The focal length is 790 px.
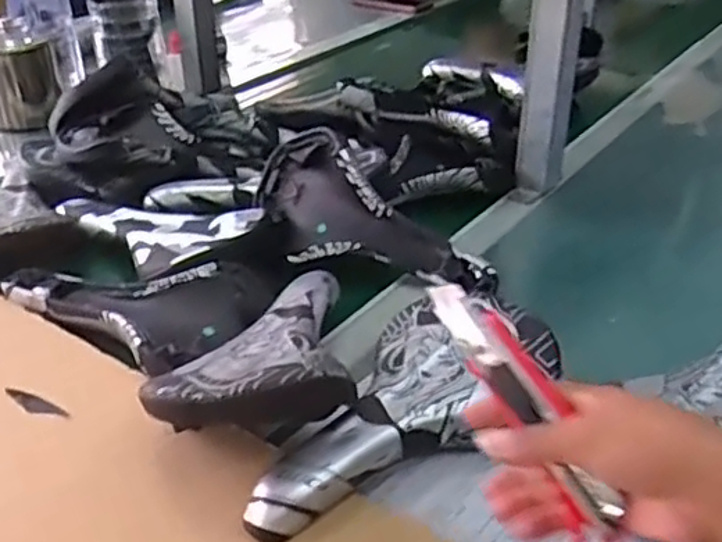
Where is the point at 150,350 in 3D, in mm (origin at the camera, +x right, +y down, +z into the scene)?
(-158, 60, 586)

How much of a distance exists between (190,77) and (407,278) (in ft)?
1.993

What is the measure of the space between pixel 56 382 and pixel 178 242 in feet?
0.590

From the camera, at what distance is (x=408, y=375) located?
0.559 metres

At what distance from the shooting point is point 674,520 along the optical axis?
1.161ft

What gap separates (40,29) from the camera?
110.9 cm

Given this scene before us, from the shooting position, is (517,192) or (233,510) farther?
(517,192)

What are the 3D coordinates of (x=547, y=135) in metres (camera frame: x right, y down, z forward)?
(0.207, -0.150, 0.882)

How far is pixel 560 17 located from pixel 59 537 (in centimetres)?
66.5

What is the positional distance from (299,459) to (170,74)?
2.855ft

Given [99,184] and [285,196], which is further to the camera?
[99,184]

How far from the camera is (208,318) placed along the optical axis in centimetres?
65.6

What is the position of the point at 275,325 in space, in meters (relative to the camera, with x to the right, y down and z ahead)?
(-0.064, 0.041, 0.583)

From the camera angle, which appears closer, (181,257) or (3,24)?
(181,257)

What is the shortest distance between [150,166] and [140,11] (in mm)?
378

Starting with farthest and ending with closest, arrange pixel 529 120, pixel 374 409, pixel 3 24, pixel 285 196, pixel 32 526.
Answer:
1. pixel 3 24
2. pixel 529 120
3. pixel 285 196
4. pixel 374 409
5. pixel 32 526

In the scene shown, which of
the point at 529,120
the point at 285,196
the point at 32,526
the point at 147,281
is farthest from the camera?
the point at 529,120

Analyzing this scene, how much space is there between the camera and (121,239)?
2.545ft

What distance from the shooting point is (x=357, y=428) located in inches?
20.46

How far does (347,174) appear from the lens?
74.8 centimetres

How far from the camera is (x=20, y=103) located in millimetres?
1061

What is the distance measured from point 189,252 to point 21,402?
19.1 centimetres

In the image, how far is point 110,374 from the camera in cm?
60.1
